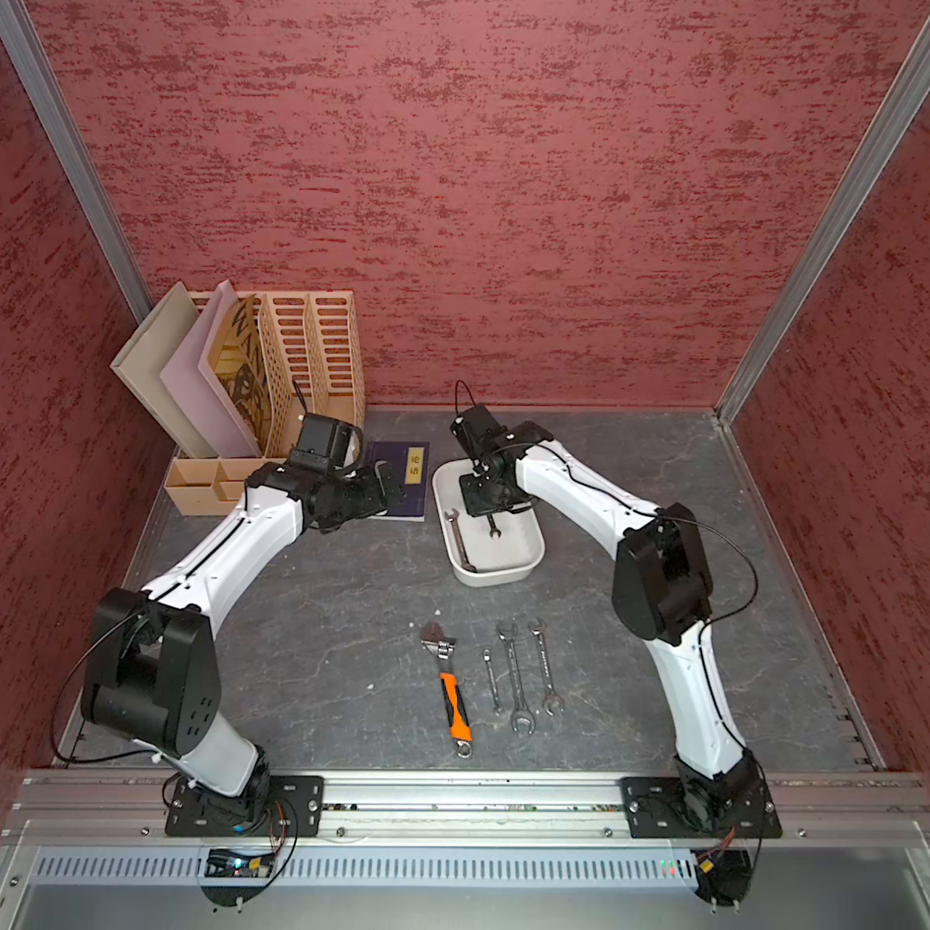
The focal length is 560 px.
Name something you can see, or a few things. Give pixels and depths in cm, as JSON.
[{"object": "medium silver combination wrench", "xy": [553, 701], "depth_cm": 84.4}, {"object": "orange handled adjustable wrench", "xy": [435, 640], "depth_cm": 89.4}, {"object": "small silver combination wrench", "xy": [498, 707], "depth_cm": 84.1}, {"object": "large silver combination wrench", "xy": [524, 721], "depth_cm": 82.4}, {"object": "yellow patterned book", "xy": [241, 364], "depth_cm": 101.8}, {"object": "aluminium front rail", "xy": [831, 808], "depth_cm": 77.4}]
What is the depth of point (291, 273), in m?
1.01
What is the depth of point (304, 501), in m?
0.62
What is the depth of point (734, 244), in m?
0.97
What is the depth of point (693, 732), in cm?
64.3
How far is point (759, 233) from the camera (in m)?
0.96
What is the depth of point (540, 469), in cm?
68.0
